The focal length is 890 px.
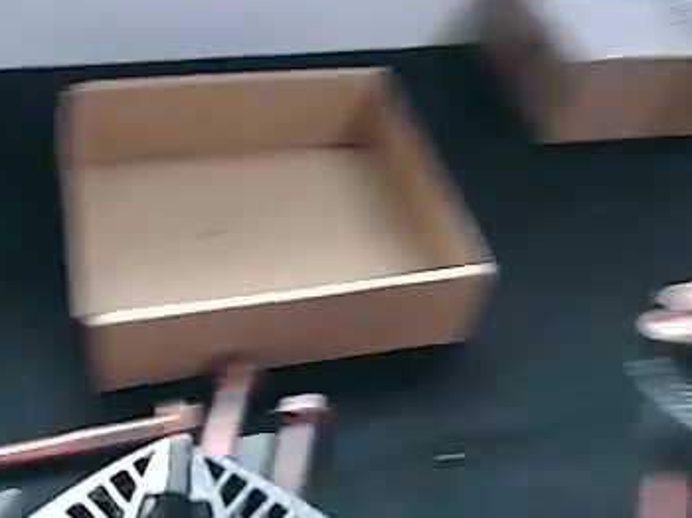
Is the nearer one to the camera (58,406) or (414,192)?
(58,406)

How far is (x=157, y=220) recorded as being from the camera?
39.8 centimetres

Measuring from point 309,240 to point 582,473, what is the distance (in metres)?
0.152

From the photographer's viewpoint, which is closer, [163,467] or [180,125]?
[163,467]

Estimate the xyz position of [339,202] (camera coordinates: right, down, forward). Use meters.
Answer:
(-0.003, -0.026, 0.420)

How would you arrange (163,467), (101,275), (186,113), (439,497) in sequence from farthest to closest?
(186,113), (101,275), (439,497), (163,467)

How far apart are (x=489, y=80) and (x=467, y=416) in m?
0.239

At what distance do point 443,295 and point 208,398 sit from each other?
3.94 inches

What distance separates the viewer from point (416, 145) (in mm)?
414

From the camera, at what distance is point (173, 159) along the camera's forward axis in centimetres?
43.1

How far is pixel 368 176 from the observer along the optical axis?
0.435 metres

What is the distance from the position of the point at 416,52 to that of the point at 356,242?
17.0 cm

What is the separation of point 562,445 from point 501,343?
2.04 inches

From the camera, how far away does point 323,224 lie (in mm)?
408

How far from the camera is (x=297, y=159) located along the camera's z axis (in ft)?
1.448

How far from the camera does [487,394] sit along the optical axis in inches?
13.72

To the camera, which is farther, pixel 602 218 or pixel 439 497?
pixel 602 218

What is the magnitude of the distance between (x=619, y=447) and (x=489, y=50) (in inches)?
10.92

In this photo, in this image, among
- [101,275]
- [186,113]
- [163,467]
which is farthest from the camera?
[186,113]

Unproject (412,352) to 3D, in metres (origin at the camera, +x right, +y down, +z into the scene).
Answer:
(0.027, 0.038, 0.361)

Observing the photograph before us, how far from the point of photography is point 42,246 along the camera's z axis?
378 mm

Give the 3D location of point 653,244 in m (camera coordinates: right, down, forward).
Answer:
(0.140, -0.006, 0.424)

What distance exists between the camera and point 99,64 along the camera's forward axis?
1.701ft
